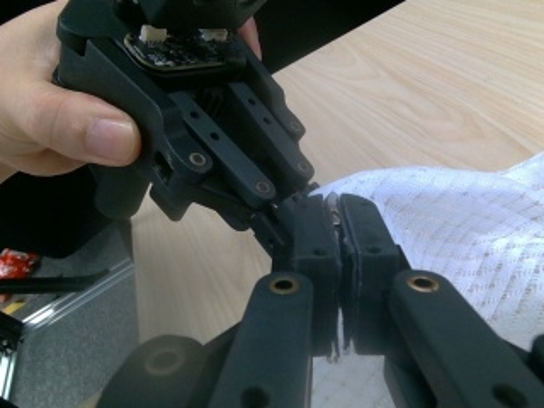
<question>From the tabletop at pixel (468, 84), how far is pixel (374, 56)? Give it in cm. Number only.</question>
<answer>10.9</answer>
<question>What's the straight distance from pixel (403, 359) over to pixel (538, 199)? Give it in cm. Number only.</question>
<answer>14.6</answer>
